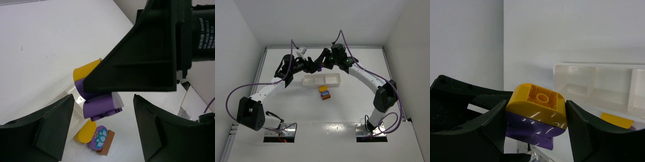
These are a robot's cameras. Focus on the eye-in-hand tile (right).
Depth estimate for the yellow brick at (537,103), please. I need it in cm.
12.4 centimetres
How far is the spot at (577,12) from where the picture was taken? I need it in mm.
349 millimetres
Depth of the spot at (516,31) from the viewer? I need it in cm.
55.0 centimetres
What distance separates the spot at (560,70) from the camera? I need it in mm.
362 millimetres
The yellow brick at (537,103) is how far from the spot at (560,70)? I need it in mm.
251 millimetres
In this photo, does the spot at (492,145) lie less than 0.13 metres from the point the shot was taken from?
yep
